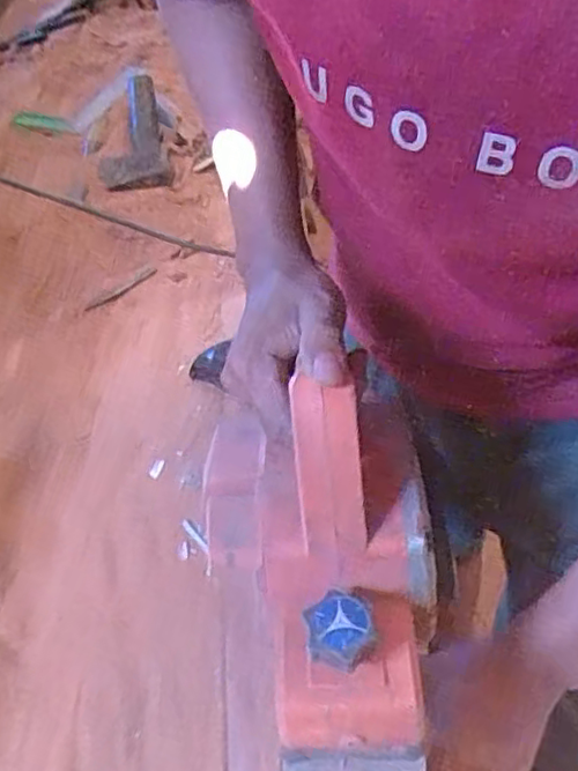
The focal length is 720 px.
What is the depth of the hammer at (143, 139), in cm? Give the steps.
Opposite edges: (135, 73), (161, 186)
Physical size across the view ≈ 19.0 cm
Size in pixels = √((161 - 135)² + (186 - 73)²) = 116 px
Depth = focal length · physical size / size in pixels = 720 · 19.0 / 116 = 117.9 cm
